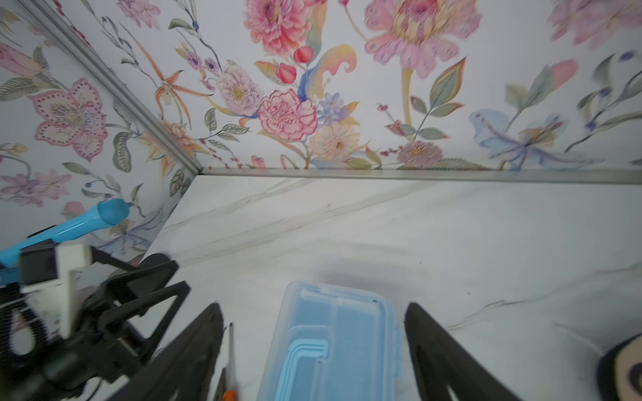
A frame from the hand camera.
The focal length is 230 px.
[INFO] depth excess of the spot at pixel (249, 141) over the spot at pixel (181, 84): 0.09 m.
